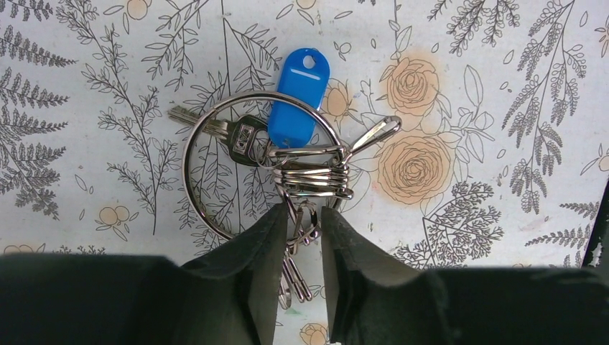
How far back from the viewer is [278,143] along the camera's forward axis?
0.503 feet

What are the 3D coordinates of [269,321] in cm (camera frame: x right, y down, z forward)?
(-1.3, 5.3, 11.1)

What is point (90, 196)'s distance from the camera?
16.2cm

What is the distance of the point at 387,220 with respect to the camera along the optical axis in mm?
169

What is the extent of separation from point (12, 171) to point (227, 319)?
6.87 inches

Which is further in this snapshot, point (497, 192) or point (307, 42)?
point (497, 192)

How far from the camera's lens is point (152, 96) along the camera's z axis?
14.9 cm

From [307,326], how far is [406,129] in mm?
129

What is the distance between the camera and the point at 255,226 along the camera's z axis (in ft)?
0.368

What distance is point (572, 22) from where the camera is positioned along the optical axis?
145mm

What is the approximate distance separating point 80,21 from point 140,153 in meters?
0.064

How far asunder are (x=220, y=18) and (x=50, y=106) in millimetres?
95

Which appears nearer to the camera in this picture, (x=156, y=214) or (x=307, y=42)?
(x=307, y=42)

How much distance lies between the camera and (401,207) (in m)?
0.168

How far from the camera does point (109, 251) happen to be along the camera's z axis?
171mm

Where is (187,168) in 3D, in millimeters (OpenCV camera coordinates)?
(-61, -4, 158)

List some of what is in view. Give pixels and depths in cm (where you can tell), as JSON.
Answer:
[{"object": "keyring", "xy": [185, 162]}, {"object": "silver key", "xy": [215, 128], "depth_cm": 15.3}, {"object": "blue plastic tag", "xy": [297, 93], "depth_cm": 14.7}]
